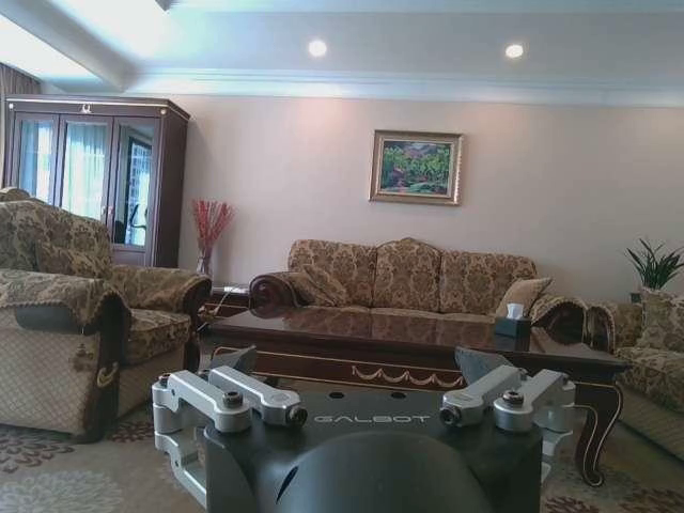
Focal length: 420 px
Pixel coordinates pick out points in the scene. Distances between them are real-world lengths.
As the crow flies, pixel (x=630, y=242) to pixel (x=501, y=100) is 5.3 feet.
Ranking pixel (x=191, y=291) and pixel (x=217, y=65) by depth, the farther comes out as pixel (x=217, y=65).
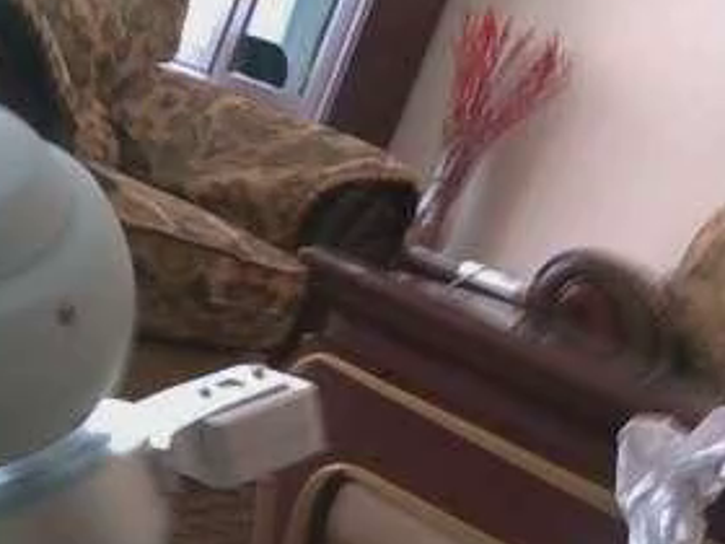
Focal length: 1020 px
As the crow flies, pixel (x=47, y=68) to pixel (x=702, y=86) is 7.5 feet.
Ranking pixel (x=457, y=376) and pixel (x=47, y=68) by depth, the farther comes out as pixel (x=47, y=68).
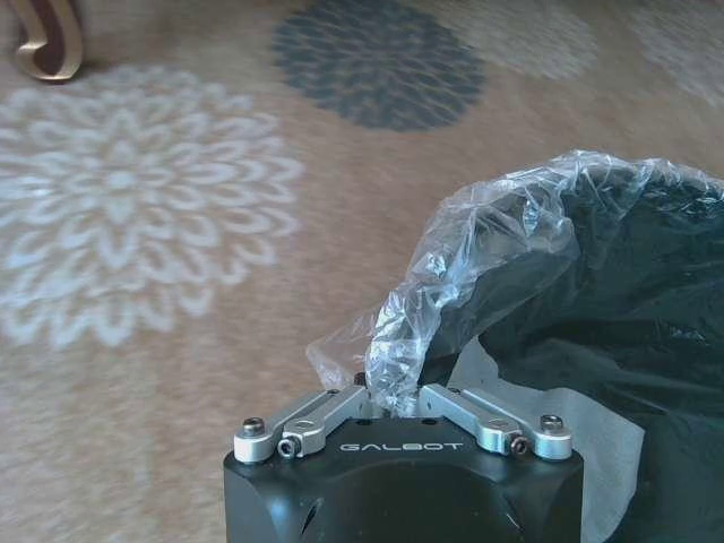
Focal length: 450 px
As the crow flies, pixel (x=268, y=218) to pixel (x=527, y=92) is 1.7 feet.
Ranking pixel (x=115, y=174) and pixel (x=201, y=321) by depth, the farther comes out as pixel (x=115, y=174).
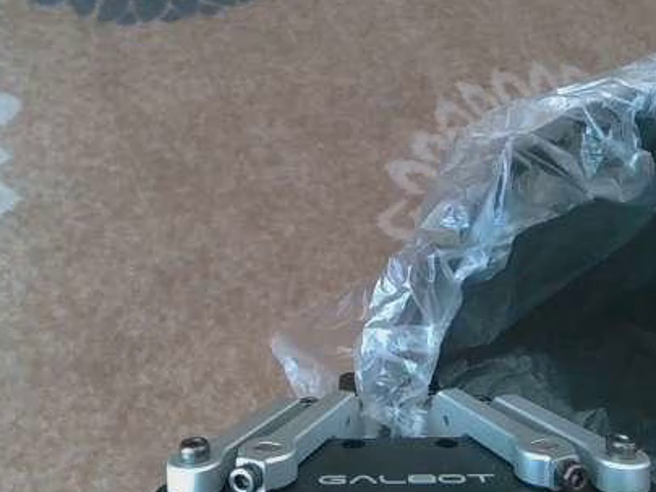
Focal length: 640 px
As the crow flies, pixel (x=318, y=29) to pixel (x=59, y=190) is 1.0 feet.
